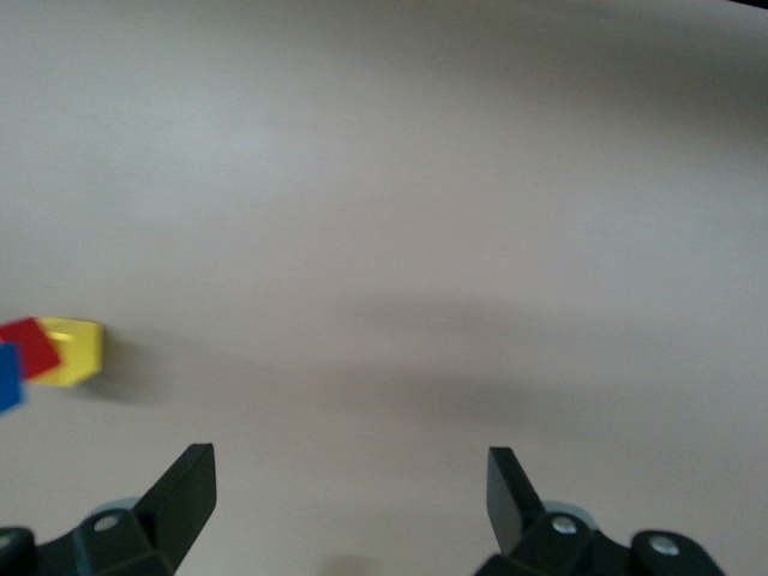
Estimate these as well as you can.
L/R offset to the blue block at pixel (12, 393) (cm; positive means right) = -27.5
left or right the red block at pixel (39, 354) = left
jaw tip to the yellow block at pixel (76, 339) distance (cm) = 37.5
